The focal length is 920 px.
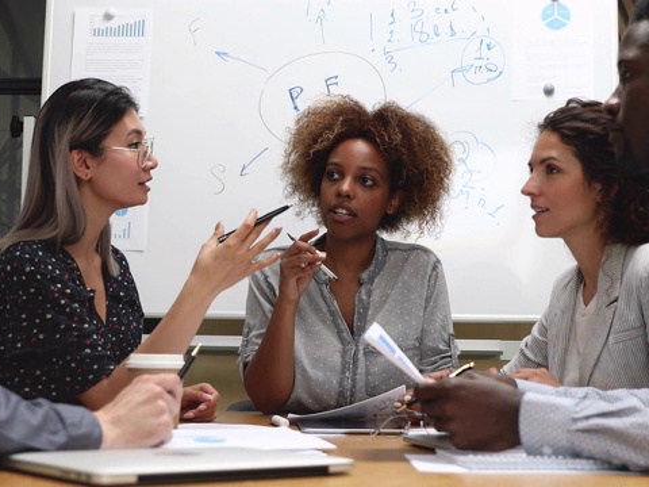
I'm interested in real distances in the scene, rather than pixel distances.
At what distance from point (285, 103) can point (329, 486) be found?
184 cm

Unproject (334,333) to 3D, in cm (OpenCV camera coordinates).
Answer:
(2, 22, 225)

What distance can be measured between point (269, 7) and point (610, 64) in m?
1.01

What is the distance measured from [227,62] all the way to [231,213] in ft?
1.45

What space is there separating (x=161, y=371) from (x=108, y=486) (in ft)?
1.50

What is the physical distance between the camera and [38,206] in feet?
6.12

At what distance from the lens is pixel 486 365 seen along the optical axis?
9.54 ft

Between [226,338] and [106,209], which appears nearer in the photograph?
[106,209]

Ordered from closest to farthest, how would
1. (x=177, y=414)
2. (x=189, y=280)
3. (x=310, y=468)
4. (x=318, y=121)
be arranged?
(x=310, y=468) → (x=177, y=414) → (x=189, y=280) → (x=318, y=121)

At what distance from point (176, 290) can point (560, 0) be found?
4.60 ft

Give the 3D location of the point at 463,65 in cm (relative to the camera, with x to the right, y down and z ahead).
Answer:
(41, -52, 271)

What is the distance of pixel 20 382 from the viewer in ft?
5.32

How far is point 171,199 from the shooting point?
2.64 metres

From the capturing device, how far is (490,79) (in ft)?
8.88

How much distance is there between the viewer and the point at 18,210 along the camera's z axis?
121 inches

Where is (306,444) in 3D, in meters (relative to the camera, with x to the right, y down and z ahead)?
(-0.03, 0.29, 1.31)

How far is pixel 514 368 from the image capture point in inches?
83.7

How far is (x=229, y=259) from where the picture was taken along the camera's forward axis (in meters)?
1.80

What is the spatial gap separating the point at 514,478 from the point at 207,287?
848 mm

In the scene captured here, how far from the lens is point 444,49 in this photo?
271cm

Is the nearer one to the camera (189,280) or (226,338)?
(189,280)

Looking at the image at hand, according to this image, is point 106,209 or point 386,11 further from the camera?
point 386,11

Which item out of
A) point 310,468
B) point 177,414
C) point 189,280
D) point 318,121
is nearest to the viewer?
point 310,468
